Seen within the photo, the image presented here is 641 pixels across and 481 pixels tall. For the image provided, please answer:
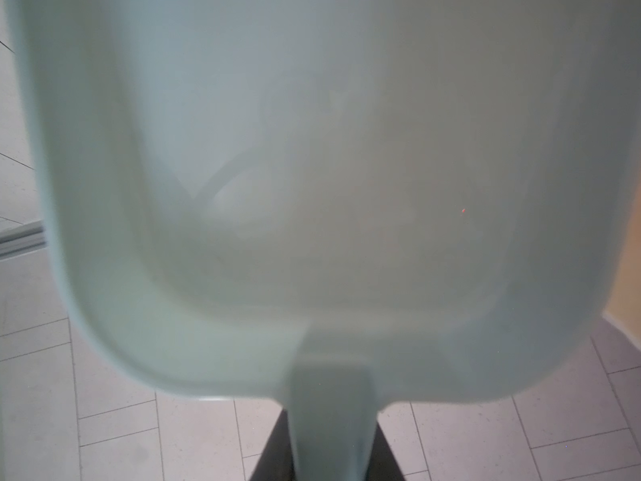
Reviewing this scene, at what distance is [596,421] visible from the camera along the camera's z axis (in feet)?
1.049

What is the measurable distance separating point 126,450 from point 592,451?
63.7 centimetres

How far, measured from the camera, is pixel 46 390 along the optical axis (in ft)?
1.417

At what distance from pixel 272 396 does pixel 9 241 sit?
0.668 m

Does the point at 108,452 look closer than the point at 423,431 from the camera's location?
No

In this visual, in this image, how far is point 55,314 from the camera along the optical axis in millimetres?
460

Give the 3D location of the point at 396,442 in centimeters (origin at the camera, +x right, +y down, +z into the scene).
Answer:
(10.1, 25.0, 34.0)

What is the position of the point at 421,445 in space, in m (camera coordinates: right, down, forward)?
(0.133, 0.251, 0.337)

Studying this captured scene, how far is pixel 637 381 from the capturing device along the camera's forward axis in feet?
1.059

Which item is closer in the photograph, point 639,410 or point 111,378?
point 639,410

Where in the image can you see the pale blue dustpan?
(325,166)

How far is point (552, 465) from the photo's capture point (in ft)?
1.032

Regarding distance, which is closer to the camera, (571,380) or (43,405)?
(571,380)

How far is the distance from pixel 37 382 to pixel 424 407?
24.21 inches

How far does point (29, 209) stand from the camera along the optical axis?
0.434 metres

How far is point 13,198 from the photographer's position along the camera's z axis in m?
0.410

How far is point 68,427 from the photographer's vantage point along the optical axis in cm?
41.4

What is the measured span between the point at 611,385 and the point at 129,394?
2.222 ft
